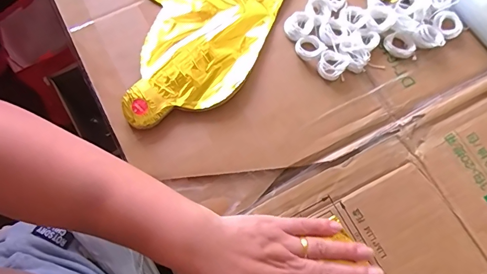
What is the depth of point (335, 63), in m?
0.380
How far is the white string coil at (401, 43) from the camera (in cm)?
39.3
